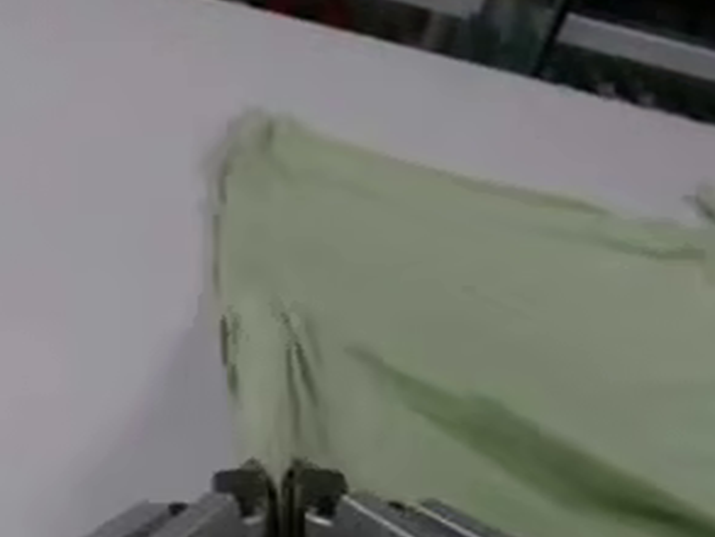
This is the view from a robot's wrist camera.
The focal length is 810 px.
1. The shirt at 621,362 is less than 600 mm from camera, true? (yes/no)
yes
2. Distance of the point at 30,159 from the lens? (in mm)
approximately 392 mm
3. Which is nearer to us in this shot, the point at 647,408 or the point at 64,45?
the point at 647,408
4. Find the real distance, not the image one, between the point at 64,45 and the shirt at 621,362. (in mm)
approximately 381 mm
